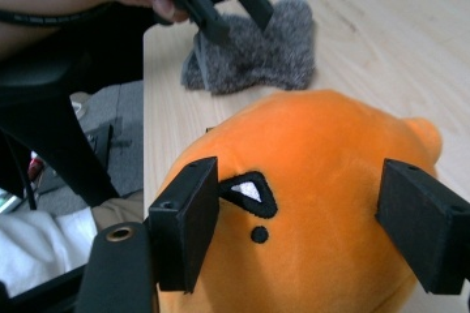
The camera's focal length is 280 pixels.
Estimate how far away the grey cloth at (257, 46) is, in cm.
30.5
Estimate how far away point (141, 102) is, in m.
1.465
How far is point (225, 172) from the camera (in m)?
0.098
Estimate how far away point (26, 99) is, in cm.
31.0
